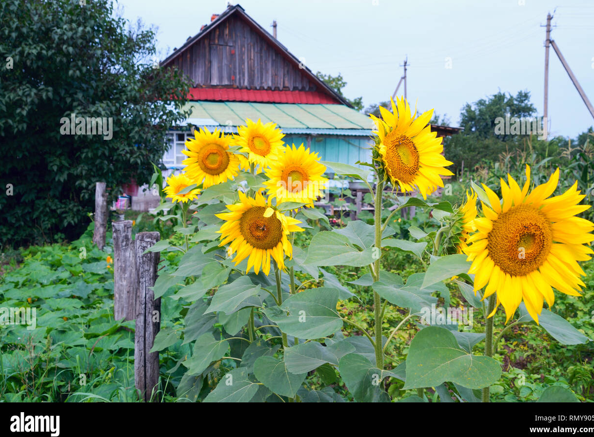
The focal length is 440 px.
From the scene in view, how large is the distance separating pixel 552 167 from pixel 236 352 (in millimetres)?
9026

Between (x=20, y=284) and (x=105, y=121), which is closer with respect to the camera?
(x=20, y=284)

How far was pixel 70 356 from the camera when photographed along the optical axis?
9.58 feet

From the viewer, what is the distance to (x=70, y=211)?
8.10 metres

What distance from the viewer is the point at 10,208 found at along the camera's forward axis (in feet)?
26.4

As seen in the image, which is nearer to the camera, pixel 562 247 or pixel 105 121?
pixel 562 247

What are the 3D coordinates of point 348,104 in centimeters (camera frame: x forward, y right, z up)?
(1757, 210, 460)

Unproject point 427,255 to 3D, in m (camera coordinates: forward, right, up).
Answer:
(1.56, 0.47, -0.13)

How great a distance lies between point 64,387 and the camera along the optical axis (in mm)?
2711

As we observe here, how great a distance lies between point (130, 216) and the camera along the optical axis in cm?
1206

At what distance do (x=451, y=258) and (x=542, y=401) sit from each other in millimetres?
414

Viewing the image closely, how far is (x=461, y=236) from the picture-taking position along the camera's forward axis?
134 centimetres

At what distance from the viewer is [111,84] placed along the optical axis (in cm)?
837

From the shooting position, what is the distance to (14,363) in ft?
8.98

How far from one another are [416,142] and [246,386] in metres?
1.06

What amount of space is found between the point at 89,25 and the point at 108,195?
10.2 feet

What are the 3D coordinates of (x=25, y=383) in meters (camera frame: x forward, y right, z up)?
(2.62, -1.61, -0.98)

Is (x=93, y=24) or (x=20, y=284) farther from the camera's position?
(x=93, y=24)

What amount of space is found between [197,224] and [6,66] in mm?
6622

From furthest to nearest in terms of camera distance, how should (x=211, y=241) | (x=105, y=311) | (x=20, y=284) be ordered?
(x=20, y=284) > (x=105, y=311) > (x=211, y=241)

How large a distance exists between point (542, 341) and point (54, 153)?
26.6ft

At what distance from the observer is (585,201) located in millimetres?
7075

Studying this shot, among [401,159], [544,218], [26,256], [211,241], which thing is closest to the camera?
[544,218]
